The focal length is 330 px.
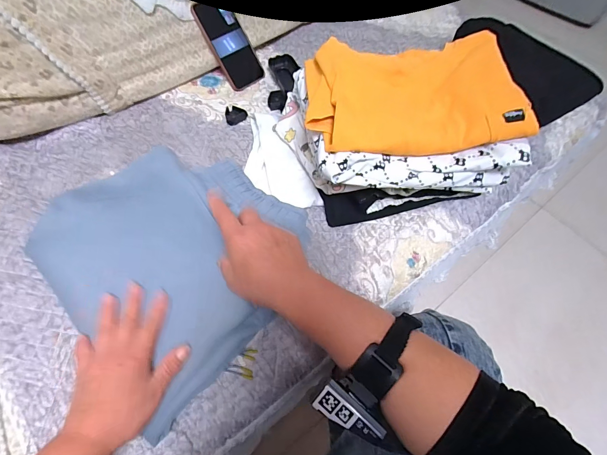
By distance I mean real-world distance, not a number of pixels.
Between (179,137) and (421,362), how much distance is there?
0.519 metres

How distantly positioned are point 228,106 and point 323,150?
0.901 ft

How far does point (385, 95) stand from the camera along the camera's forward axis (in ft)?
1.475

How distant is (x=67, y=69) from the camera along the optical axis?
0.515 m

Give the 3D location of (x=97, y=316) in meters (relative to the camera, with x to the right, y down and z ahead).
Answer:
(-0.251, 0.109, 0.406)

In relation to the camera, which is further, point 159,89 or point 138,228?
point 159,89

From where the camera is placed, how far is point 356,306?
0.315 metres

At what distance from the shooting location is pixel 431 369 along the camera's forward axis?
279mm

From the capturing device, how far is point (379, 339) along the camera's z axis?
0.973 feet

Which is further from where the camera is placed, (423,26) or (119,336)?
(423,26)

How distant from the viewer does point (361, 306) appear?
0.317 m

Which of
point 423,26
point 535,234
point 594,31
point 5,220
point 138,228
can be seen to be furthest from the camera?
point 594,31

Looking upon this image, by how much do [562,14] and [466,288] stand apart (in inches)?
49.37

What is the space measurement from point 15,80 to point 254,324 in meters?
0.506

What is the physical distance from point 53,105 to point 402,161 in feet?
1.828

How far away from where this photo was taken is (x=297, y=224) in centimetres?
43.8

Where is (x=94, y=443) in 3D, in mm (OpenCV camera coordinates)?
(-189, 195, 301)

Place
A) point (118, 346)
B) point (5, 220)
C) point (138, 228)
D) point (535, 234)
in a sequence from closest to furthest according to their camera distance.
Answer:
point (118, 346) < point (138, 228) < point (5, 220) < point (535, 234)

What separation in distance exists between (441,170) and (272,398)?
0.360 m

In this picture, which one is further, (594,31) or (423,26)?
(594,31)

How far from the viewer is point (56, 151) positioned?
1.879 ft

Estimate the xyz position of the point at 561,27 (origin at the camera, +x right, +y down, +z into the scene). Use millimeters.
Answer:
(1052, -816, 1355)

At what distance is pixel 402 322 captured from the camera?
314mm
